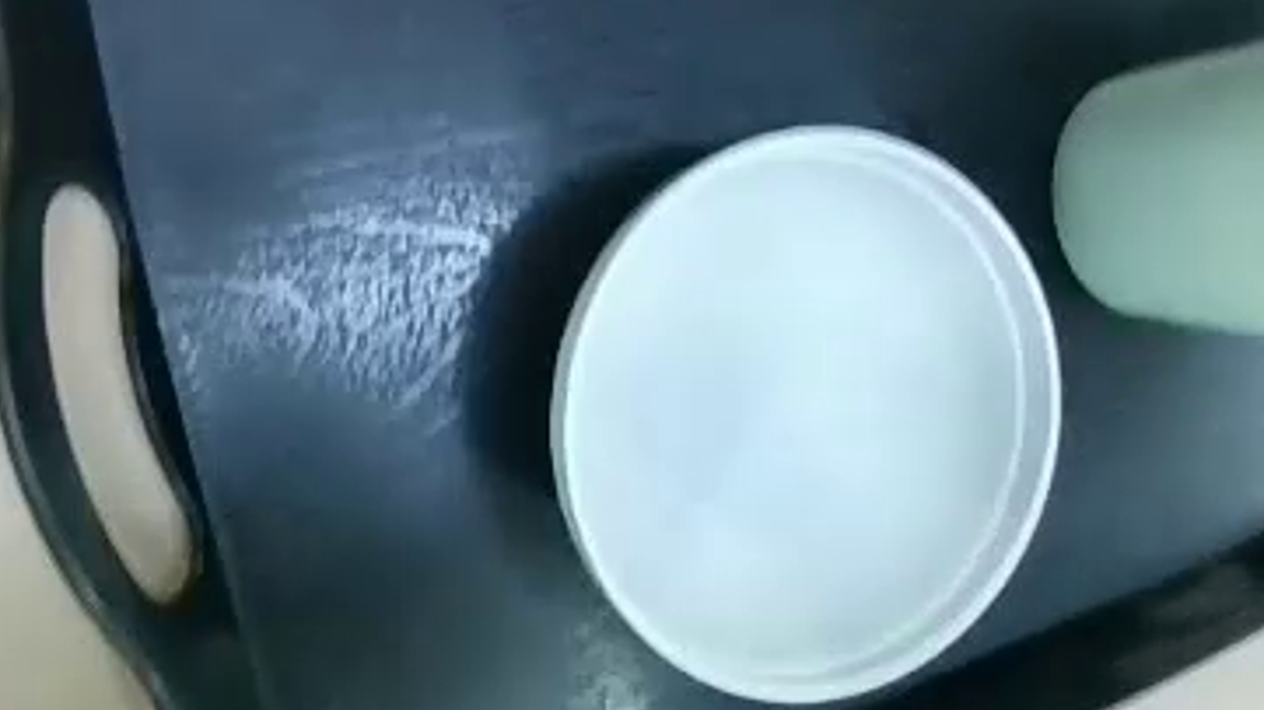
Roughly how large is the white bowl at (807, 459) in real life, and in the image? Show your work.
True size ≈ 11.5 cm
Edges: (805, 127), (805, 704)
Size in pixels = 704 - 127 = 577 px
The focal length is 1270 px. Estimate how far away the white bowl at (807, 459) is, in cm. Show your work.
Depth = focal length · true size / size in pixels = 1270 · 11.5 / 577 = 25.3 cm
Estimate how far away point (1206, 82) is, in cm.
27.1
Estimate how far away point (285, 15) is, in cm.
25.9
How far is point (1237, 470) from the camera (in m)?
0.36
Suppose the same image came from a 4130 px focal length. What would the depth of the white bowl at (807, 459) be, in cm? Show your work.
Depth = focal length · true size / size in pixels = 4130 · 11.5 / 577 = 82.3 cm
